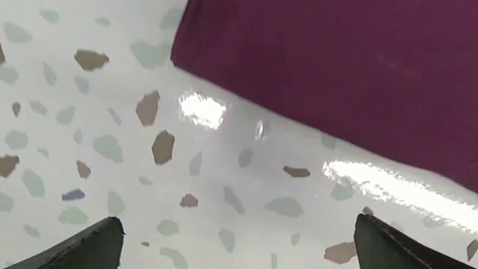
How far is the cloth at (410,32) displaced sideways from the gripper fingers? Round it. Use a full sentence.
The lateral shift required before the jaws line up with the cloth is 3 inches to the right.
If the hand keeps moving straight where it points, how far until the fingertips are level with the cloth? Round it. Use a full sentence.
In the pointing direction, the distance still to close between the jaws and the cloth is 3 inches.
